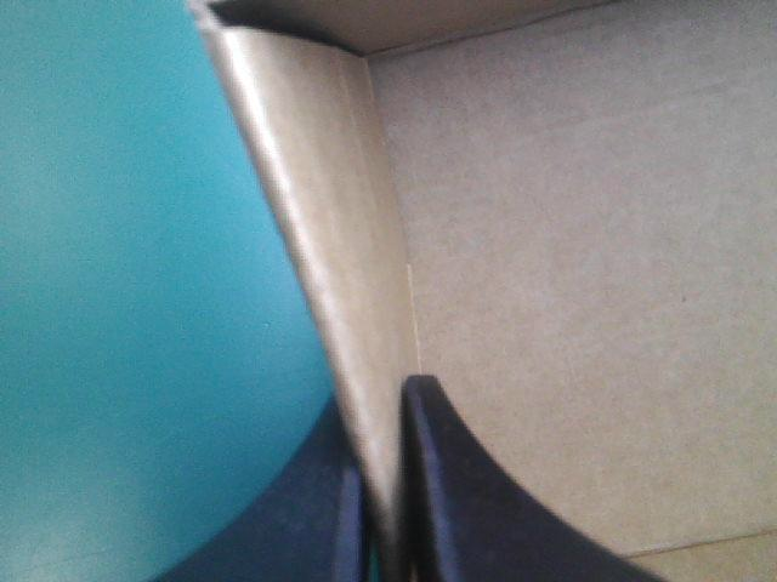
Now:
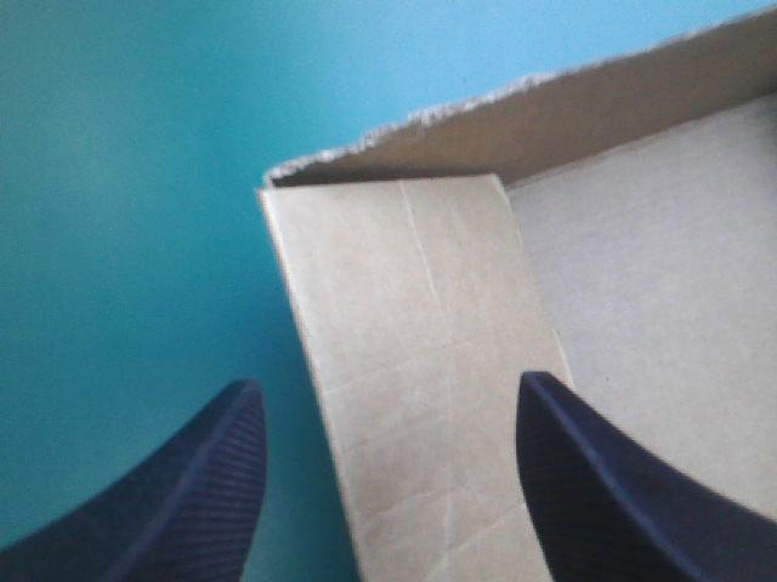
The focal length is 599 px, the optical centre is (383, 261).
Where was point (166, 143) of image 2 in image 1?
[140, 92]
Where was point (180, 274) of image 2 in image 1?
[132, 199]
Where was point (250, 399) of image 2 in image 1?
on the gripper
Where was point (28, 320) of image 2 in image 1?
out of view
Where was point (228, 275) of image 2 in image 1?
[176, 206]
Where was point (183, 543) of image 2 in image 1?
on the gripper
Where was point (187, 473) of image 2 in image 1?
on the gripper
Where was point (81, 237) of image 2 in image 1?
[47, 156]
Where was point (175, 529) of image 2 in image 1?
on the gripper
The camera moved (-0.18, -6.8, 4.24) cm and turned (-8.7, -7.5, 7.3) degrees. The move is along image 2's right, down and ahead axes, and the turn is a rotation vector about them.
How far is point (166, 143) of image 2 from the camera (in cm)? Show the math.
In image 1: (140, 92)
Lens distortion: small
Corrected for the turn = (140, 92) rotated by (8.7, 7.5, -7.3) degrees = (192, 28)
Parallax in y = 28 - 143 = -115 px
Pixels from centre = 28 - 261 = -233 px
Depth = (focal length * move down - pixels from centre * move ahead) / parallax = (599 * (-6.8) - (-233) * 4.24) / (-115) = (-4073.2 - (-987.92)) / (-115) = -3085.28 / (-115) = 26.8 cm
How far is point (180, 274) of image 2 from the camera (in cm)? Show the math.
In image 1: (132, 199)
Lens distortion: small
Corrected for the turn = (132, 199) rotated by (8.7, 7.5, -7.3) degrees = (204, 137)
Parallax in y = 137 - 274 = -137 px
Pixels from centre = 137 - 261 = -124 px
Depth = (focal length * move down - pixels from centre * move ahead) / parallax = (599 * (-6.8) - (-124) * 4.24) / (-137) = (-4073.2 - (-525.76)) / (-137) = -3547.44 / (-137) = 25.9 cm
